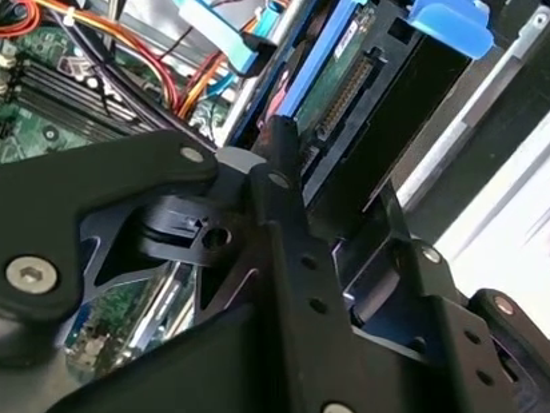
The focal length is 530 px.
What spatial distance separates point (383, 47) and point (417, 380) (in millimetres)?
77

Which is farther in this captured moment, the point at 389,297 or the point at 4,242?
the point at 389,297

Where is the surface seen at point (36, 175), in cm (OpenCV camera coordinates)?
(-3.8, -0.5, 8.4)

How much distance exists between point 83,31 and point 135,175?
8.57 inches

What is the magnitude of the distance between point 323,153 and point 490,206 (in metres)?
0.329

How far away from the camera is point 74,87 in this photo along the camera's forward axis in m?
0.358

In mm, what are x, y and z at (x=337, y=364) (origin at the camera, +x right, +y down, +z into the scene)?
(9, 22, 73)

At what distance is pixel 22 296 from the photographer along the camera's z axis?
6.5 centimetres

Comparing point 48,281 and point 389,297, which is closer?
point 48,281

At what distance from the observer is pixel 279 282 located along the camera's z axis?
8.3 cm

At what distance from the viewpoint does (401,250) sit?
126 millimetres

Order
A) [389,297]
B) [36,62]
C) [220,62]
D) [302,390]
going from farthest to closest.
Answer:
[36,62], [220,62], [389,297], [302,390]

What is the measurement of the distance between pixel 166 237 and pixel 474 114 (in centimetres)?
14.8

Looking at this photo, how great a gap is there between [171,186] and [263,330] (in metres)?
0.037

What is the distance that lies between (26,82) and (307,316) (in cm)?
34.5

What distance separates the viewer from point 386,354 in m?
0.090

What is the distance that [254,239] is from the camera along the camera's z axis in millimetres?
101

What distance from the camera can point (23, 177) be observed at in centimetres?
8.2

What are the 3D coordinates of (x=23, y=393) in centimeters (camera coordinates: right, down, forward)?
(-3.1, 2.3, 6.4)

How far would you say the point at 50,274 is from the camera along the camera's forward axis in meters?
0.069

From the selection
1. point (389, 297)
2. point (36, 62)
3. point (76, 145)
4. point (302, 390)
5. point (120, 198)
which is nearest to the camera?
point (302, 390)

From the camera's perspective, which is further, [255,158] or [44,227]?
[255,158]

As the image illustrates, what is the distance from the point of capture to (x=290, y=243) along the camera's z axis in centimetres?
9.4
